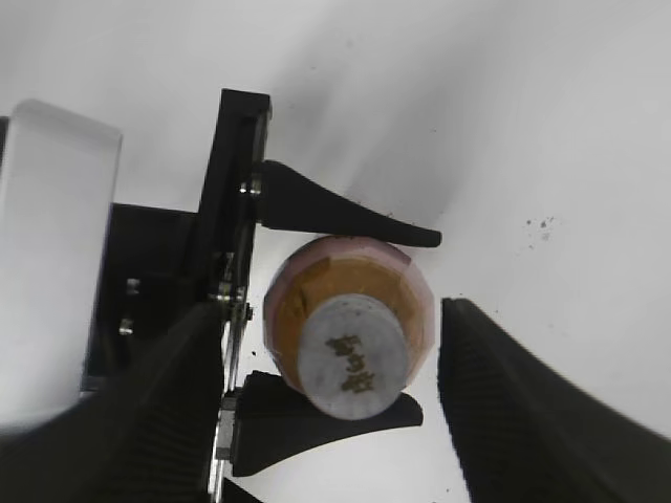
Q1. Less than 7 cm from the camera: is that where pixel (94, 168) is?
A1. No.

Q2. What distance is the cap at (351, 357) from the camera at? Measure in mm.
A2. Depth: 127 mm.

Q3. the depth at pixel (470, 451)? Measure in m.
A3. It's 0.100 m away.

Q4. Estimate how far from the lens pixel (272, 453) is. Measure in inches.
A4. Maybe 6.9 in.

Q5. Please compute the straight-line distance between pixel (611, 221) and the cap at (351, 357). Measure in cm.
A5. Somewhere around 27.3 cm.

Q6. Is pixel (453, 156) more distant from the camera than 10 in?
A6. Yes.

